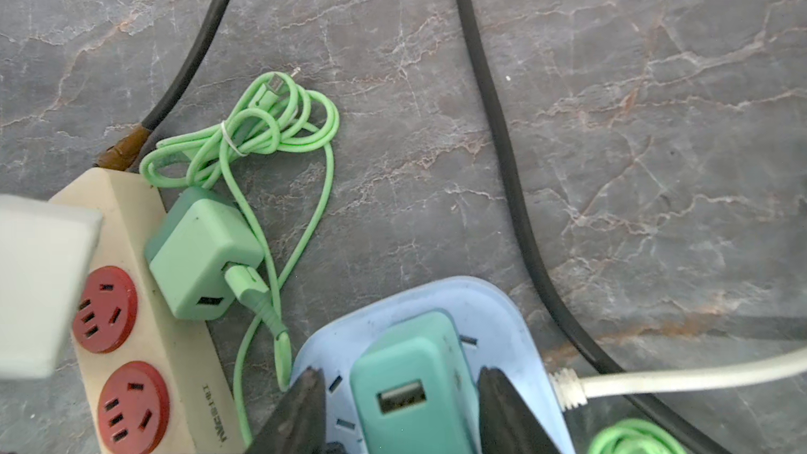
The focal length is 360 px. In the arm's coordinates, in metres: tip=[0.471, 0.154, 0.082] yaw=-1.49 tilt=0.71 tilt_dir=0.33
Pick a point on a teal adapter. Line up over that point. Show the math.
Teal adapter: at (415, 363)
Where the gripper would land: (402, 386)
Gap right in the image: about 0.005 m
Gap up in the image: about 0.007 m
Image right, in the arm's axes = (cos(yaw), sin(yaw)) = (cos(-1.49), sin(-1.49)) = (0.081, -0.997)
Image up, in the arm's axes = (-sin(yaw), cos(yaw)) = (0.997, 0.081)
Move = gap right * image right + gap up * image up = 0.005 * (0.081, -0.997) + 0.007 * (0.997, 0.081) = (0.007, -0.004) m
Target = tip + move = (0.471, 0.154) + (0.007, -0.004) = (0.478, 0.150) m
Length of the move = sqrt(0.007^2 + (-0.004)^2) = 0.008 m
Lined up before moving (within 0.02 m)? 0.008 < 0.02, so yes
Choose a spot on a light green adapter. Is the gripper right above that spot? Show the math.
Light green adapter: at (201, 250)
Where the gripper would land: (402, 386)
Gap right in the image: about -0.098 m
Gap up in the image: about 0.034 m
Image right, in the arm's axes = (cos(yaw), sin(yaw)) = (cos(-1.49), sin(-1.49)) = (0.081, -0.997)
Image up, in the arm's axes = (-sin(yaw), cos(yaw)) = (0.997, 0.081)
Move = gap right * image right + gap up * image up = -0.098 * (0.081, -0.997) + 0.034 * (0.997, 0.081) = (0.026, 0.100) m
Target = tip + move = (0.471, 0.154) + (0.026, 0.100) = (0.497, 0.254) m
Length of the move = sqrt(0.026^2 + 0.100^2) = 0.103 m
Lined up (within 0.02 m)? 0.103 >= 0.02, so no
